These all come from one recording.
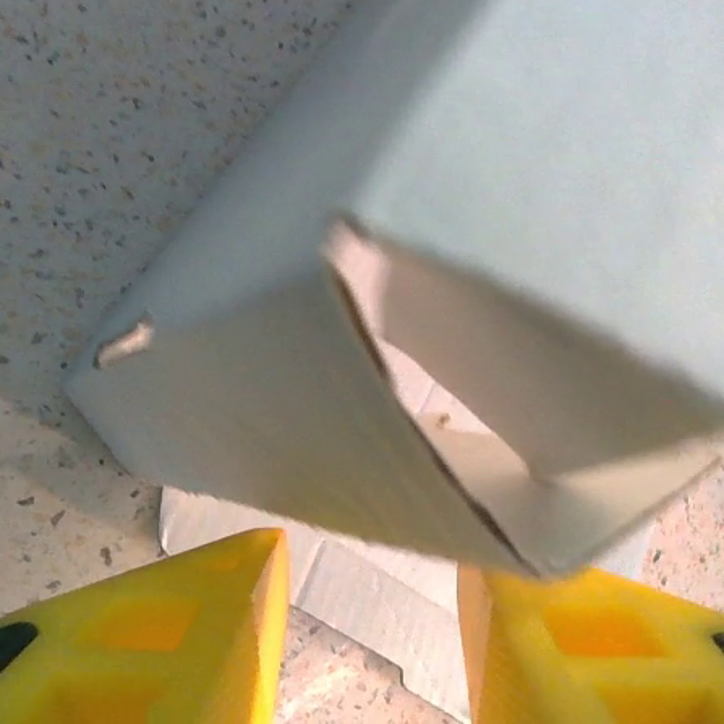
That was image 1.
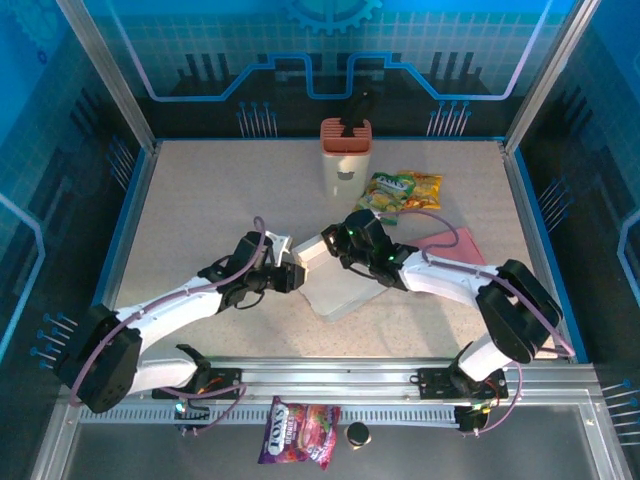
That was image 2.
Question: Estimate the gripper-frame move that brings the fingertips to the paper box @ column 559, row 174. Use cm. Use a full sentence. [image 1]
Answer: The three-part move needed to put the fingertips on the paper box @ column 559, row 174 is 1.5 cm to the right, 6.1 cm up and 1.7 cm back.

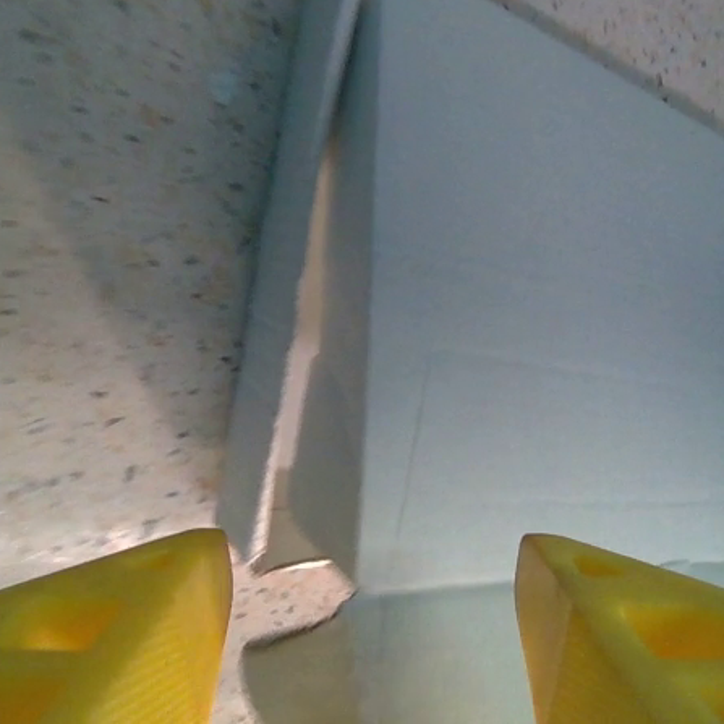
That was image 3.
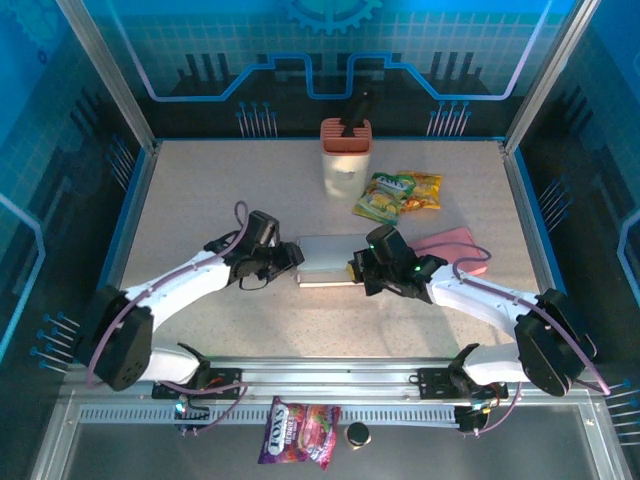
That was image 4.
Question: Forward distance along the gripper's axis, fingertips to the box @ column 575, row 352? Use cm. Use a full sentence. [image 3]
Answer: Counting only the direction the gripper points, the box @ column 575, row 352 is ahead of the jaw tips by 6.2 cm.

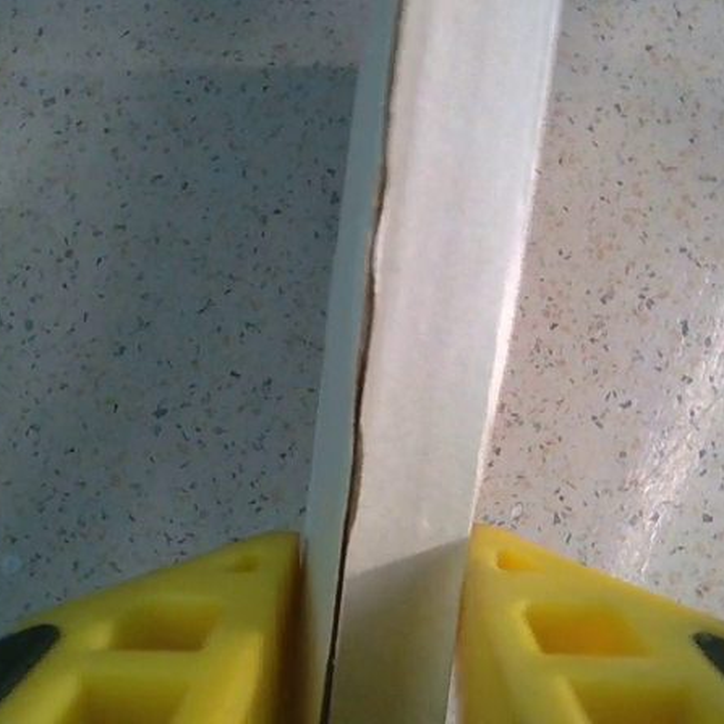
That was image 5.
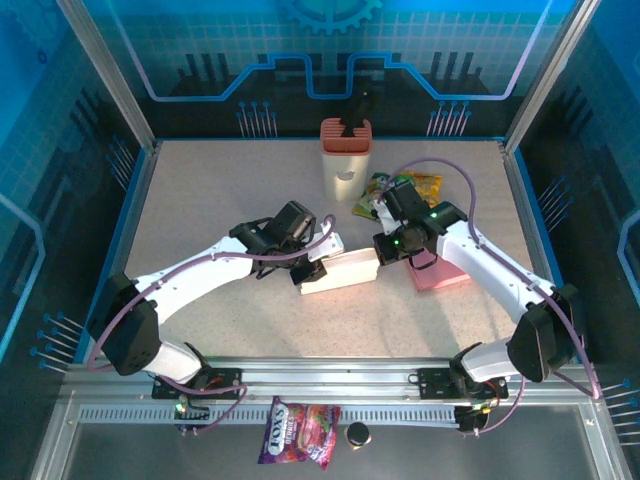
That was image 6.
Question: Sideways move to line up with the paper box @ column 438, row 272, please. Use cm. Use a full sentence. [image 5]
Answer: I need to move sideways to line up with the paper box @ column 438, row 272, and the move is 0.7 cm to the right.

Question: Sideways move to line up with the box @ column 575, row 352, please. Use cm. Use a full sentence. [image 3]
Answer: Seen from the wrist camera, the box @ column 575, row 352 is offset from the fingertips by 4.7 cm to the right.

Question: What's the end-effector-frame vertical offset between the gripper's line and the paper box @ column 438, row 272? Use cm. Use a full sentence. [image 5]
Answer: Aligning the fingers with the paper box @ column 438, row 272, as seen in the wrist camera, takes a vertical move of 4.6 cm up.

